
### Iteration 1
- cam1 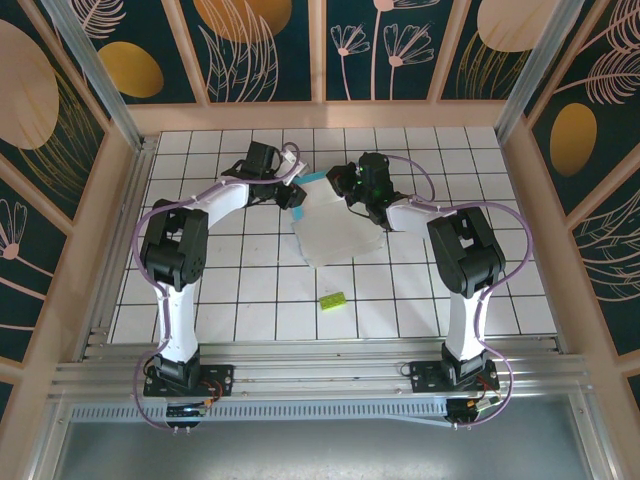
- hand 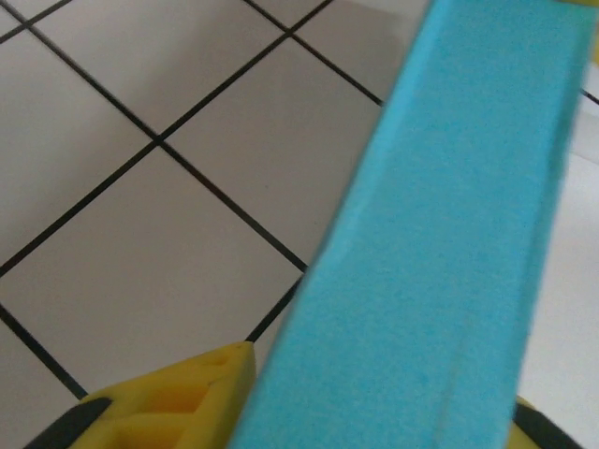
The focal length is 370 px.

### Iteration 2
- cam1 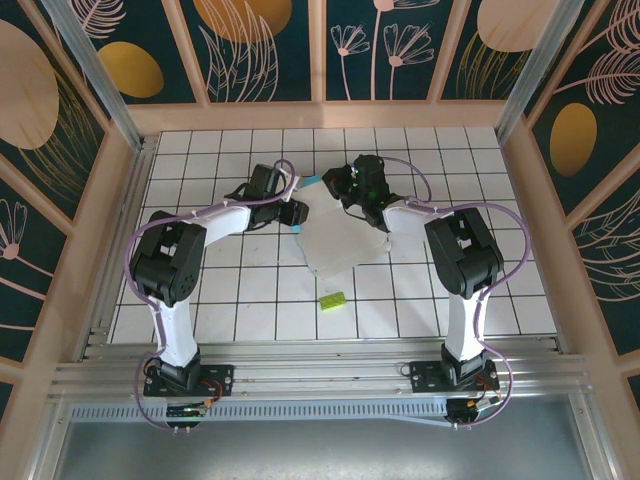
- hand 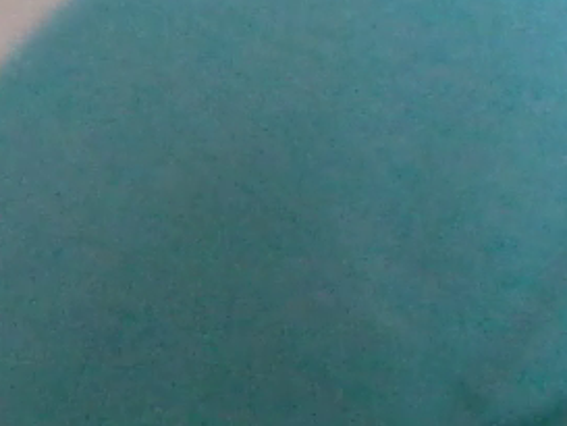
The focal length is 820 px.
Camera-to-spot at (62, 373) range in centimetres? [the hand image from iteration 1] Its depth is about 14.9 cm.
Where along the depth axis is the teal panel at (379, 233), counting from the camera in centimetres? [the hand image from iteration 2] Depth: 13.8 cm.
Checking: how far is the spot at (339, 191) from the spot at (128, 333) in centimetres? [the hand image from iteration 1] 11.7 cm
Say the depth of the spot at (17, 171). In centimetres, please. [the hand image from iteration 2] Close to 14.1 cm.
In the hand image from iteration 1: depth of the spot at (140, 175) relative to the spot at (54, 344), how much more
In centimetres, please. It's 2.6 cm deeper.
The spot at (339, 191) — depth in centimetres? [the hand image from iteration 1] 18.8 cm from the camera.
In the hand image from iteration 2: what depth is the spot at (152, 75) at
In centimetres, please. 14.7 cm or so.
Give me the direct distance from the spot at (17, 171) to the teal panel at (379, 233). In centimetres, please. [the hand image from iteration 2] Roughly 5.9 cm.
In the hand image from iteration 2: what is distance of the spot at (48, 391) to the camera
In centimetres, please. I'd say 12.7 cm.
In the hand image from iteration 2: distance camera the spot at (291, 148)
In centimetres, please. The spot at (291, 148) sits about 14.2 cm away.
